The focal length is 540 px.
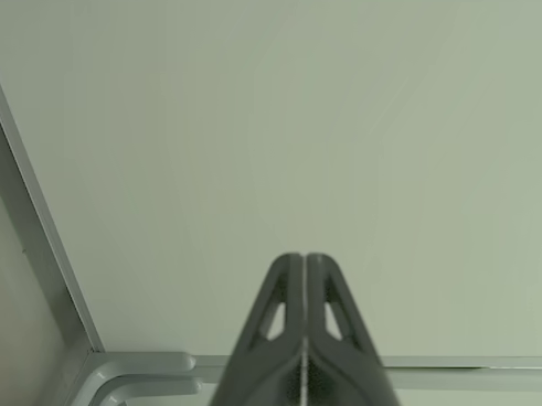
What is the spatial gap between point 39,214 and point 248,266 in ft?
1.012

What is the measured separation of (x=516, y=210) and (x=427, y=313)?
203mm

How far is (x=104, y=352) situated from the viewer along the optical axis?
35.26 inches

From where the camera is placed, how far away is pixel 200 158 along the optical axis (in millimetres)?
729

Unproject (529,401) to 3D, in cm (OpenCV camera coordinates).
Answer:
(41.6, 31.5, 81.1)

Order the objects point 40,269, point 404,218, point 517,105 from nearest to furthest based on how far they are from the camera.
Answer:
point 517,105, point 404,218, point 40,269

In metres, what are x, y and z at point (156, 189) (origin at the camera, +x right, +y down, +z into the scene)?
(-0.155, -0.018, 0.751)

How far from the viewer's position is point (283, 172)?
72.8 centimetres

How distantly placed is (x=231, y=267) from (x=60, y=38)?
36.9cm

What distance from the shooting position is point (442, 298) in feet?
2.571

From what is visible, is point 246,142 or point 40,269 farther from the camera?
point 40,269

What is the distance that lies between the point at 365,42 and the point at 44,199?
1.567 feet

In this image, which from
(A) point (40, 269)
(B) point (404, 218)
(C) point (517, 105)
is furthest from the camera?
(A) point (40, 269)

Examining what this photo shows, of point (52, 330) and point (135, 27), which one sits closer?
point (135, 27)

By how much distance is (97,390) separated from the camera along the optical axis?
920mm

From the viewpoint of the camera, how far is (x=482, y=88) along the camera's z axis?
647 mm

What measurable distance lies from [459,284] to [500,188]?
156 mm

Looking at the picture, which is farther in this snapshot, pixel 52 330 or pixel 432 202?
pixel 52 330

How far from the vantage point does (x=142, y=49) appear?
672 millimetres

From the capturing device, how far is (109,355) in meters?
0.894

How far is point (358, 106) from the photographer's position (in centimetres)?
68.2

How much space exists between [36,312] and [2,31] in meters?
0.437

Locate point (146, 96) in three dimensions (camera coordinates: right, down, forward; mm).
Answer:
(-153, -131, 698)
